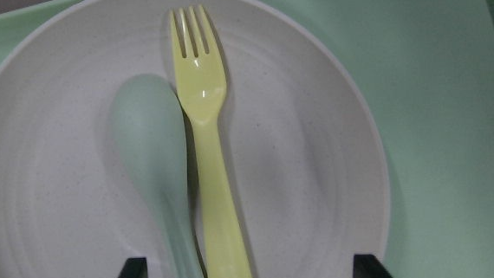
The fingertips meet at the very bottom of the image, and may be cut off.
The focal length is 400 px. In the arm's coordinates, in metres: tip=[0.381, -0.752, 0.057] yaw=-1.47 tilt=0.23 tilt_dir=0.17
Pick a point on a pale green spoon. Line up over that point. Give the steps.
Pale green spoon: at (146, 111)
Spot straight below the gripper: (244, 251)
Error right in the image ≈ -0.050 m
Error up in the image ≈ 0.073 m
Image right, in the arm's axes = (cos(yaw), sin(yaw)) = (cos(-1.47), sin(-1.47)) = (0.101, -0.995)
Image up, in the arm's axes = (-sin(yaw), cos(yaw)) = (0.995, 0.101)
Move = error right · image right + error up · image up = -0.050 · (0.101, -0.995) + 0.073 · (0.995, 0.101) = (0.068, 0.057) m
Target = tip + move = (0.381, -0.752) + (0.068, 0.057) = (0.449, -0.695) m
Length of the move = √(0.068² + 0.057²) = 0.089 m
Lined up before moving (within 0.02 m)? 0.089 ≥ 0.02, so no
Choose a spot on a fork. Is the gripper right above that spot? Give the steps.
Fork: at (196, 53)
Spot straight below the gripper: (244, 251)
Error right in the image ≈ -0.023 m
Error up in the image ≈ 0.102 m
Image right, in the arm's axes = (cos(yaw), sin(yaw)) = (cos(-1.47), sin(-1.47)) = (0.101, -0.995)
Image up, in the arm's axes = (-sin(yaw), cos(yaw)) = (0.995, 0.101)
Move = error right · image right + error up · image up = -0.023 · (0.101, -0.995) + 0.102 · (0.995, 0.101) = (0.099, 0.033) m
Target = tip + move = (0.381, -0.752) + (0.099, 0.033) = (0.480, -0.719) m
Length of the move = √(0.099² + 0.033²) = 0.104 m
Lined up (within 0.02 m)? 0.104 ≥ 0.02, so no
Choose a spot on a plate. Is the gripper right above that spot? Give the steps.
Plate: at (49, 215)
Spot straight below the gripper: (244, 251)
Error right in the image ≈ -0.102 m
Error up in the image ≈ 0.019 m
Image right, in the arm's axes = (cos(yaw), sin(yaw)) = (cos(-1.47), sin(-1.47)) = (0.101, -0.995)
Image up, in the arm's axes = (-sin(yaw), cos(yaw)) = (0.995, 0.101)
Move = error right · image right + error up · image up = -0.102 · (0.101, -0.995) + 0.019 · (0.995, 0.101) = (0.009, 0.103) m
Target = tip + move = (0.381, -0.752) + (0.009, 0.103) = (0.390, -0.649) m
Length of the move = √(0.009² + 0.103²) = 0.103 m
Lined up (within 0.02 m)? 0.103 ≥ 0.02, so no
